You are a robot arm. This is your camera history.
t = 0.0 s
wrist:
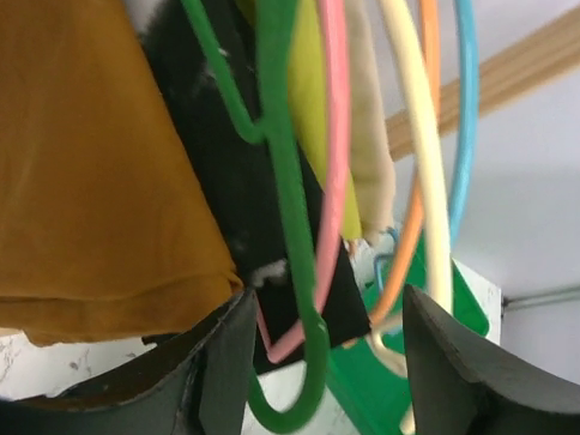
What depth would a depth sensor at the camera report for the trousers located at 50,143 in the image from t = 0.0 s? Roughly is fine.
approx. 10 inches
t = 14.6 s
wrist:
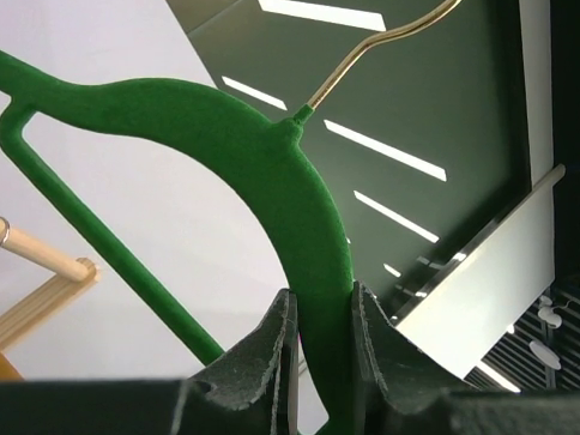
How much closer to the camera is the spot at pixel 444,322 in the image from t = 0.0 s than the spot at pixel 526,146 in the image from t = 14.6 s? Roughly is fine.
66 inches
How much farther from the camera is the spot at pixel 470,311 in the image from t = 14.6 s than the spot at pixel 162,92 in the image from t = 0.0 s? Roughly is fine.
68 inches
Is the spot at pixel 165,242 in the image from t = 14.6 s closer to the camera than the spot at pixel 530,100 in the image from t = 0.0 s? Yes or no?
no
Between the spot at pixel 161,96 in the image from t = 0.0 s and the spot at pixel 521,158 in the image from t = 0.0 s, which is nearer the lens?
the spot at pixel 161,96 in the image from t = 0.0 s
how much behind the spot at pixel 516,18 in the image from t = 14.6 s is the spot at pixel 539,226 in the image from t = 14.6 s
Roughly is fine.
approx. 25 inches
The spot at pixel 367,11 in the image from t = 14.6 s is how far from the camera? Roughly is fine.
approx. 46 inches
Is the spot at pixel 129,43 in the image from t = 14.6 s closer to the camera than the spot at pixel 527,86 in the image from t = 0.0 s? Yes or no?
no
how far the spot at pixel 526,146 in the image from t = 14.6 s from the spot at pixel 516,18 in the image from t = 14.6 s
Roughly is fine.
approx. 22 inches
